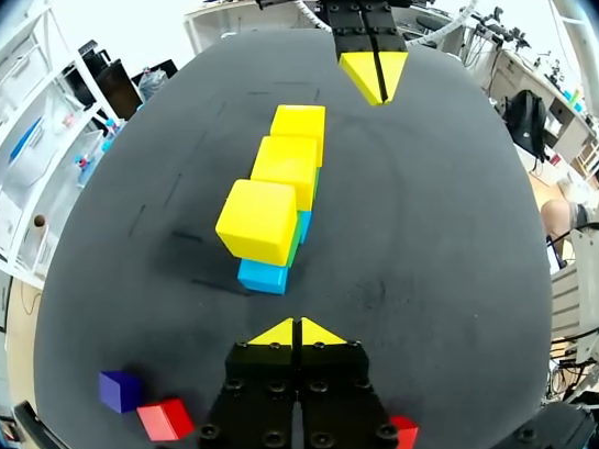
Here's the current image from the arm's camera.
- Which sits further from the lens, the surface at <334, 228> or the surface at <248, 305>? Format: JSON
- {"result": "surface at <334, 228>"}
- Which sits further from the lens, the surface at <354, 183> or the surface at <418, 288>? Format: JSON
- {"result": "surface at <354, 183>"}
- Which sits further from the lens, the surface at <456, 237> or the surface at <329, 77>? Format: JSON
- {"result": "surface at <329, 77>"}
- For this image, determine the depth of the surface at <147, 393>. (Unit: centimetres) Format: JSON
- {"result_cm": 12.9}
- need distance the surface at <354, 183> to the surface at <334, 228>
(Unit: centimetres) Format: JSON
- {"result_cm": 5.2}
